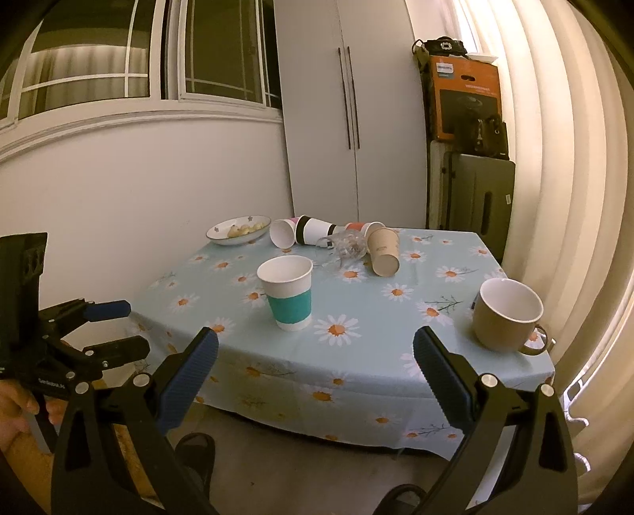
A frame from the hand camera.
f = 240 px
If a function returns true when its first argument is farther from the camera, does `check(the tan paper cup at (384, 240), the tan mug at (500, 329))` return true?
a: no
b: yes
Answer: b
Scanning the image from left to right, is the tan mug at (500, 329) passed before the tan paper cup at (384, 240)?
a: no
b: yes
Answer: a
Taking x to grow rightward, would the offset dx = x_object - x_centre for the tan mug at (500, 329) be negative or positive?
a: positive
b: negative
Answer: a
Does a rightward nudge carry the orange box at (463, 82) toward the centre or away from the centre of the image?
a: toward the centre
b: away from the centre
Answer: b
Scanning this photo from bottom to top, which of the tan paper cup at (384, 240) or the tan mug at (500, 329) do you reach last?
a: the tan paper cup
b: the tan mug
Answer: a
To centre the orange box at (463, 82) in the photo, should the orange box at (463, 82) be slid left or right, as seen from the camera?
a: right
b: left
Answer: b
